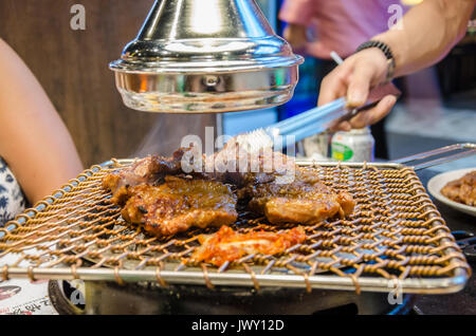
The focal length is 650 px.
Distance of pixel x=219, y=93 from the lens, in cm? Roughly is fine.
Approx. 48 centimetres
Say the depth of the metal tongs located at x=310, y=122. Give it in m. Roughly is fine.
Approx. 0.69 metres
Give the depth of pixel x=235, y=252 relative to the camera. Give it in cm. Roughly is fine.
Approx. 50 centimetres
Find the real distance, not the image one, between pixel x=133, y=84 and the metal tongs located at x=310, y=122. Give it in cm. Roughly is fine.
Approx. 25 centimetres
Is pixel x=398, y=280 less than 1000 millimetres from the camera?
Yep
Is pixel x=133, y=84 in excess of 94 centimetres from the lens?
Nope
